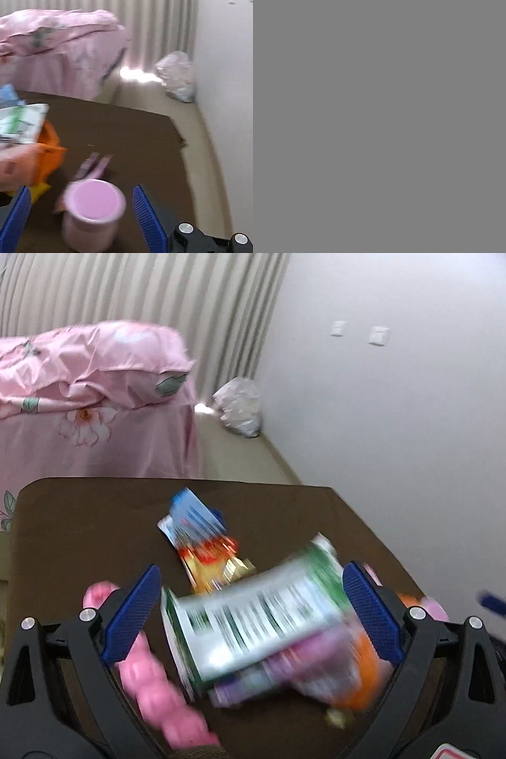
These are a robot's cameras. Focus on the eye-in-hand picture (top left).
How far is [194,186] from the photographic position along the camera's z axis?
961mm

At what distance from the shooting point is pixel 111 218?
0.499ft

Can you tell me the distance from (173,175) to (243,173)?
659 mm

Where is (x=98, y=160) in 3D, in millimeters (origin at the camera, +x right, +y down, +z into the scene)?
(-42, 52, 303)

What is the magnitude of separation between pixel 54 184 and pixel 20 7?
264.7 cm

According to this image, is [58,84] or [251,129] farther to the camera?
[251,129]

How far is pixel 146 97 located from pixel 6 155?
1679 mm

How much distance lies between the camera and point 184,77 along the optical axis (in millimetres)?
1721

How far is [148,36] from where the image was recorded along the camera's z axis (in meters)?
2.064

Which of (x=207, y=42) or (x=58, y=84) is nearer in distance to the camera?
(x=58, y=84)

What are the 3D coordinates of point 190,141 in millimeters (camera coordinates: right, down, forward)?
(423, 92, 1281)

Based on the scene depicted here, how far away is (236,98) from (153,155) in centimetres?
85.0

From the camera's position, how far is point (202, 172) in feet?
3.461

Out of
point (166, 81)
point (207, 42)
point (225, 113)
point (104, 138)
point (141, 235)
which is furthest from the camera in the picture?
point (166, 81)

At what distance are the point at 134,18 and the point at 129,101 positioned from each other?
1.015m

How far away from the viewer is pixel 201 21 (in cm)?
168.7

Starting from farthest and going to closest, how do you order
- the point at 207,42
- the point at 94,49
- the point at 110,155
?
1. the point at 207,42
2. the point at 94,49
3. the point at 110,155

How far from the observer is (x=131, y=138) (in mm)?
375

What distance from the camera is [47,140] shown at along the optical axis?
240 mm

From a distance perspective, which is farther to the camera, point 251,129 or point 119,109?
point 251,129

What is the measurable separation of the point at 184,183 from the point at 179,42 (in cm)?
206.8

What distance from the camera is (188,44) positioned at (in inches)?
79.79

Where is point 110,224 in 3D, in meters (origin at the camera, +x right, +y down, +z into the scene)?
(-0.010, 0.082, 0.157)
